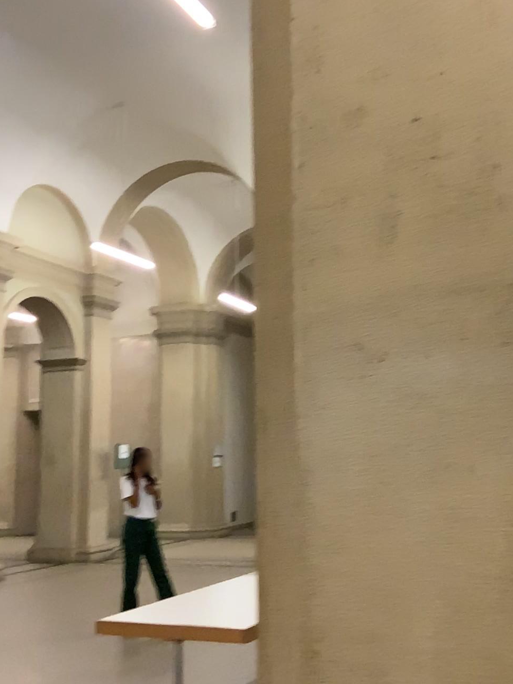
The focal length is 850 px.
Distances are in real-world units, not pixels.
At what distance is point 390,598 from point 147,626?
2.65 meters

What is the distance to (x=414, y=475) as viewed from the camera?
5.44 feet

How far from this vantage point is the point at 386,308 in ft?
5.65

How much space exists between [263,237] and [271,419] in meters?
0.44

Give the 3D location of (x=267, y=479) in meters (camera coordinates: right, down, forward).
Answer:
(0.03, 0.32, 1.98)

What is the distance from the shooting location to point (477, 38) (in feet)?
5.63

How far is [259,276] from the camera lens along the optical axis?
2069 mm

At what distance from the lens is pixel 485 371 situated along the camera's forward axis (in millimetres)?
1626

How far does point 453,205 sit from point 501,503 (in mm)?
593

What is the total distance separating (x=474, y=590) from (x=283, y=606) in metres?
0.44

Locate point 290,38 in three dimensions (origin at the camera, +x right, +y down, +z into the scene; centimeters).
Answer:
(8, -68, 190)

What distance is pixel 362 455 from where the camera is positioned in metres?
1.70

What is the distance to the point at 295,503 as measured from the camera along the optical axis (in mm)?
1790

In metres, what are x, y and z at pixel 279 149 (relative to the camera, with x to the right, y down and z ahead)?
(0.05, -0.45, 1.99)

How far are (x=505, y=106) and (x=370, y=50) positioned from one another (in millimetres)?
325

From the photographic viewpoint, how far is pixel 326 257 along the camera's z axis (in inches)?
70.3

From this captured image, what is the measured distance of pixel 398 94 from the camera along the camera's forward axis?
1.77m
